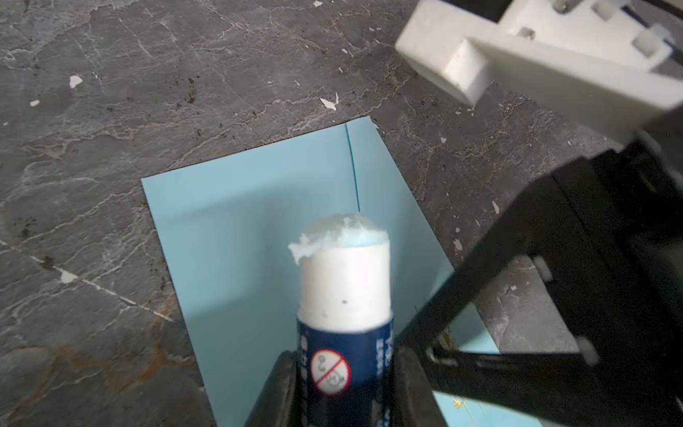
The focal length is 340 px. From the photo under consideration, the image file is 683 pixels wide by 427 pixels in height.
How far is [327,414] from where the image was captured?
8.2cm

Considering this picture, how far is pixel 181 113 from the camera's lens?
0.496 feet

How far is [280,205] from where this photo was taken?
0.148 meters

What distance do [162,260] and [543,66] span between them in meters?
0.138

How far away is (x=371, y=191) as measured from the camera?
0.537 ft

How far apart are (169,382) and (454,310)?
0.094m

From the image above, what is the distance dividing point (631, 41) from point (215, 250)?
6.00 inches

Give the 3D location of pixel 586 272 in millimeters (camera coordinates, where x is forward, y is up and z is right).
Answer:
(87, -14, 62)

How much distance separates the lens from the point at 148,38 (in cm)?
16.1

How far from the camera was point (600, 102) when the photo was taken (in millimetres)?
88

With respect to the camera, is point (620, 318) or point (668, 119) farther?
point (620, 318)

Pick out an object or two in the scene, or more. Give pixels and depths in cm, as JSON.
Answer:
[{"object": "envelope", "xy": [228, 217], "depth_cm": 14.0}]

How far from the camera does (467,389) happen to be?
0.383ft

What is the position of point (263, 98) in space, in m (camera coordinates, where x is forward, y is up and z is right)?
(0.168, 0.054, -0.039)

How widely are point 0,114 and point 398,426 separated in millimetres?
168

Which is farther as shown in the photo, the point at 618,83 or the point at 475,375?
the point at 475,375

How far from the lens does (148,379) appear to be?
114mm

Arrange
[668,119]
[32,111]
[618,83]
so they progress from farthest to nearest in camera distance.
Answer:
1. [32,111]
2. [618,83]
3. [668,119]
